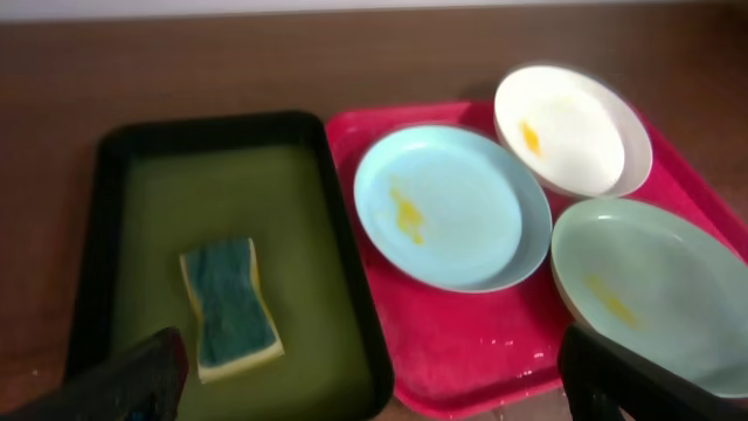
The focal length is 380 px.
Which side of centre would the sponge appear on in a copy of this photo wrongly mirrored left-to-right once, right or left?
right
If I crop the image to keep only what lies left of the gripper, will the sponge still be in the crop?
yes
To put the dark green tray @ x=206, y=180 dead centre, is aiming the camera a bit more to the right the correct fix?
no
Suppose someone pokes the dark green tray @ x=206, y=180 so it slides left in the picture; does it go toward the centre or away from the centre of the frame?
away from the centre
